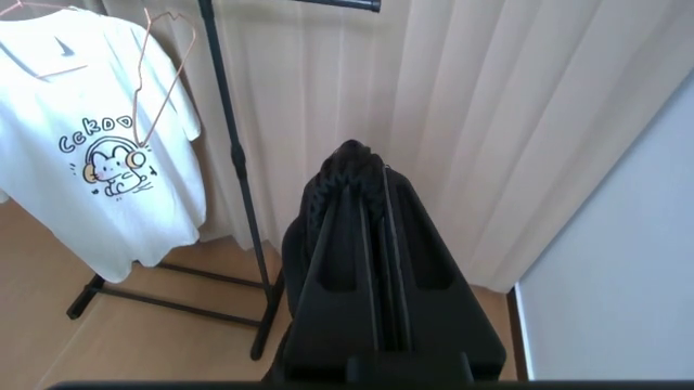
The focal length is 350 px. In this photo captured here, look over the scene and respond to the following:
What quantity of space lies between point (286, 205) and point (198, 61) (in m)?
0.577

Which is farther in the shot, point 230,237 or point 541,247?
point 230,237

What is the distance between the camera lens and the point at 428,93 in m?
0.898

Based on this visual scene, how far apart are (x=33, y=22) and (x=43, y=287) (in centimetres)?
122.8

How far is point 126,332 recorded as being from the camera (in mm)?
1332

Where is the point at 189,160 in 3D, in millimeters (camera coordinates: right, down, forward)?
(-483, -112, 1087)

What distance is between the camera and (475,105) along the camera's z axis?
2.949 feet

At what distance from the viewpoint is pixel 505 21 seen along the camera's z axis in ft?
2.435

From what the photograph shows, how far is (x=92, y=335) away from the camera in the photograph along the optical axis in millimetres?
1318

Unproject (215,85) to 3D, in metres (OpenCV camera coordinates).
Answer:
(-0.369, -0.318, 0.997)

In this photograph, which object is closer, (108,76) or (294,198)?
(108,76)

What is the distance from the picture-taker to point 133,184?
100.2 centimetres

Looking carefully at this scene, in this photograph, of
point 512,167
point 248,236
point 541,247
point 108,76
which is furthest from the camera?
point 248,236

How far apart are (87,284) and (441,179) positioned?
58.33 inches

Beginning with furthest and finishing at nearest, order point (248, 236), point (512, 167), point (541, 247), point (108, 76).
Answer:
point (248, 236) → point (541, 247) → point (512, 167) → point (108, 76)

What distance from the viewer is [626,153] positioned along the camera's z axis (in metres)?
0.918

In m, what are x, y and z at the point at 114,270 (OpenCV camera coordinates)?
(-0.737, 0.233, 1.116)

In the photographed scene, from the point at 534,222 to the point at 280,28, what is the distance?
3.213ft

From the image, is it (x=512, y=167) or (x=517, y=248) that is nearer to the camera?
(x=512, y=167)

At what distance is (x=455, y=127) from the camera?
0.960m

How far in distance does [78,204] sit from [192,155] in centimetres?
32.3

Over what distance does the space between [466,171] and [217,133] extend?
0.780 m

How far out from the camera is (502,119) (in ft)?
3.001
